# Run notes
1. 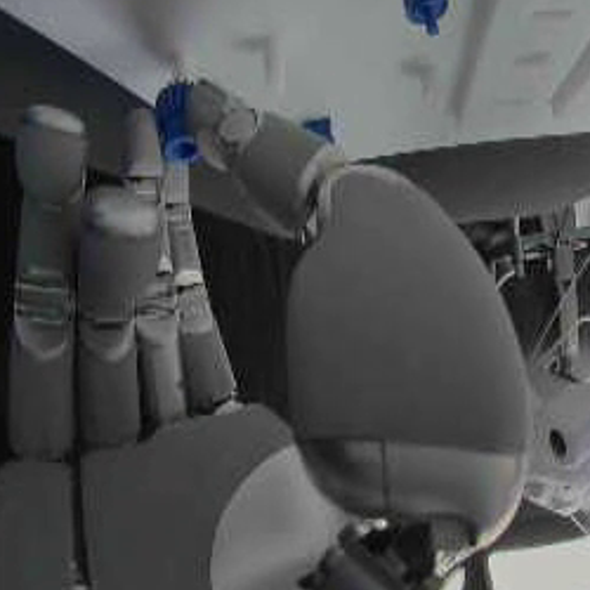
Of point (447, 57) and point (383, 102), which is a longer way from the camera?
point (383, 102)
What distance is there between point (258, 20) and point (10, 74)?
0.131 m
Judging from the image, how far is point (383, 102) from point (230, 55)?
0.091 m
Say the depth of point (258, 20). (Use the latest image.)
0.099 m
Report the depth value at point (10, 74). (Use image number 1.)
0.100 m
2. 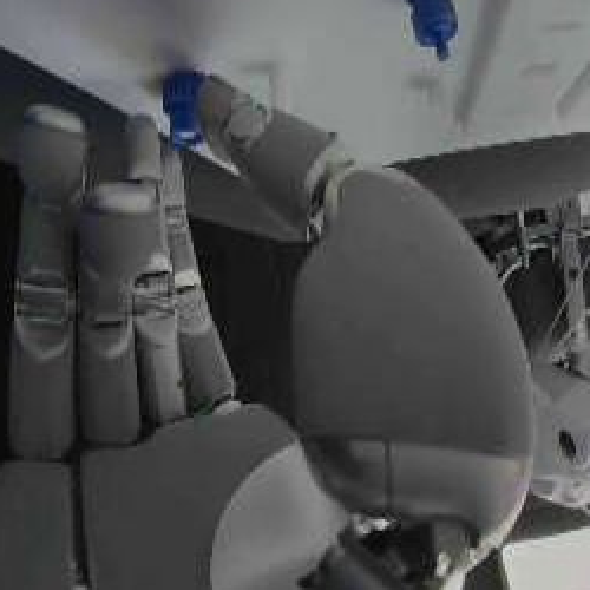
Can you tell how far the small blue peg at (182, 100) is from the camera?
0.106 m
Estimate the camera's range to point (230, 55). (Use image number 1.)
0.117 m
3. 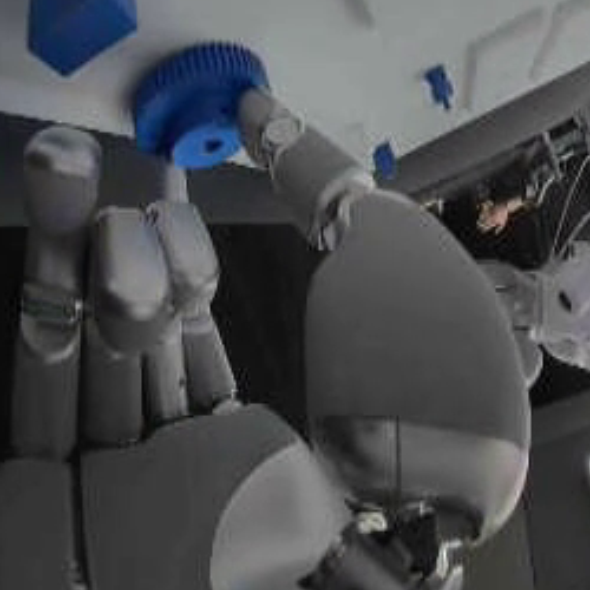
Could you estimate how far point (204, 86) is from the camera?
0.097 m
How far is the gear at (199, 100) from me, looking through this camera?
0.100 m
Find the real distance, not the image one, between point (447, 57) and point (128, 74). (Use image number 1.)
0.150 m
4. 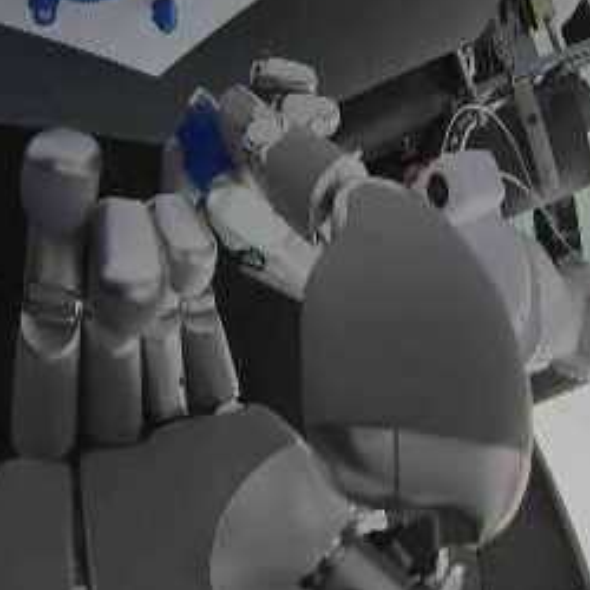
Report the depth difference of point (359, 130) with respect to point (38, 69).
1.533 m
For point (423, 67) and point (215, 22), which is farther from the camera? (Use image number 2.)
point (423, 67)
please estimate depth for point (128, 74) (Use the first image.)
0.118 m
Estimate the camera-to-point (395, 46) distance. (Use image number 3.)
0.133 m
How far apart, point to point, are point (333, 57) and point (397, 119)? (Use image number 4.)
1.391 m
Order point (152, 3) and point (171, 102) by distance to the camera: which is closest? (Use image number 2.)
point (152, 3)
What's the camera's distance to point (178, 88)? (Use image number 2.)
0.106 m
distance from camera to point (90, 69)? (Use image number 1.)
0.115 m
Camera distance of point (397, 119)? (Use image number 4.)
1.625 m
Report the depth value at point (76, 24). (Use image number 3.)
0.040 m
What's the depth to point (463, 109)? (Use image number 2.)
0.152 m
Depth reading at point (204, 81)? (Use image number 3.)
0.094 m
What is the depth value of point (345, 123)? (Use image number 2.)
0.169 m
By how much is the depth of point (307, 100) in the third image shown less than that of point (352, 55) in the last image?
0.284 m
